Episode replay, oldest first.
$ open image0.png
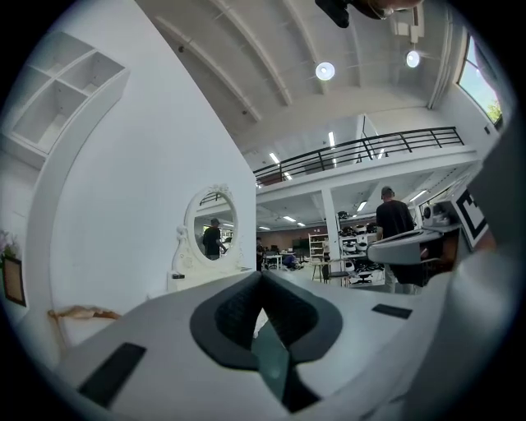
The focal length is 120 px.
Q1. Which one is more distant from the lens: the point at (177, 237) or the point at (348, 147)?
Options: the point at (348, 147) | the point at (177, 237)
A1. the point at (348, 147)

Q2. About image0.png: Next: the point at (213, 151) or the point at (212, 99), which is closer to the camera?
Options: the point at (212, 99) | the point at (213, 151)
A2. the point at (213, 151)

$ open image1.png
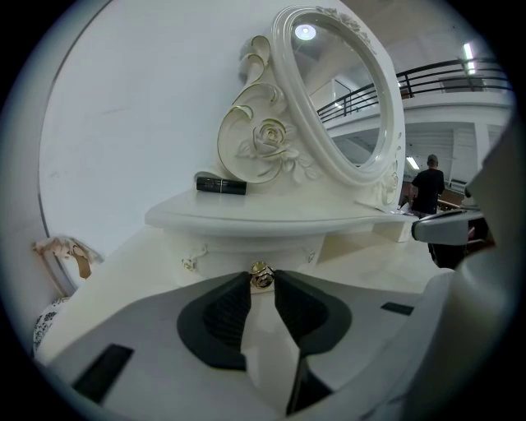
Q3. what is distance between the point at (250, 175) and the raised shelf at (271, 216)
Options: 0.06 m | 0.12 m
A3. 0.12 m

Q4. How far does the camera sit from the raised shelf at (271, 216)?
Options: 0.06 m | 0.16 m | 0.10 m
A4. 0.10 m

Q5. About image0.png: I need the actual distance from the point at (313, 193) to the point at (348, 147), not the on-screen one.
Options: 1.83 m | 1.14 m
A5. 1.83 m

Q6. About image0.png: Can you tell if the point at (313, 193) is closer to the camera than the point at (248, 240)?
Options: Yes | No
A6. No

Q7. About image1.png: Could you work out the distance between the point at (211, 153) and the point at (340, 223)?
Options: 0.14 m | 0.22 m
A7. 0.22 m

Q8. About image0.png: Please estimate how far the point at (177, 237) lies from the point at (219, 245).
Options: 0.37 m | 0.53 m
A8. 0.37 m

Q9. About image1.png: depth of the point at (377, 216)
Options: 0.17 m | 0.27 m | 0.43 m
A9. 0.17 m

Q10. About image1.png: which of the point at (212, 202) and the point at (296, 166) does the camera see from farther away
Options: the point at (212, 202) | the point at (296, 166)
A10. the point at (296, 166)

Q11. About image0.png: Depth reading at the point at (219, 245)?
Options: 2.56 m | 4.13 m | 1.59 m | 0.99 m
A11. 0.99 m

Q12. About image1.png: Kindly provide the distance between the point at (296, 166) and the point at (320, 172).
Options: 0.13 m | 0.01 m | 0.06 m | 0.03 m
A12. 0.06 m

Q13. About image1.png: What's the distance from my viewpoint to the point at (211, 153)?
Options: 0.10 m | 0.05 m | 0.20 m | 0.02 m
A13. 0.20 m

